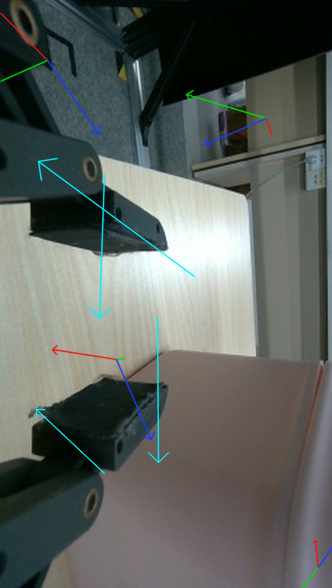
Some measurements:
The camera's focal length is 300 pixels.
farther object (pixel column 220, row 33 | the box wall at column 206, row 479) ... Pixel column 220, row 33.
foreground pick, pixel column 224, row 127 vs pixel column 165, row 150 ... Pixel column 165, row 150.
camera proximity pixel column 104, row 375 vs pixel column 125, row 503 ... Pixel column 125, row 503.
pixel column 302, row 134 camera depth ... 140.0 cm.
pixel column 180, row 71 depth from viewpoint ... 113.0 cm.
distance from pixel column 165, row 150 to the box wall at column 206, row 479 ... 153.4 cm.
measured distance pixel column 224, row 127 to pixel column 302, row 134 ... 76.6 cm.
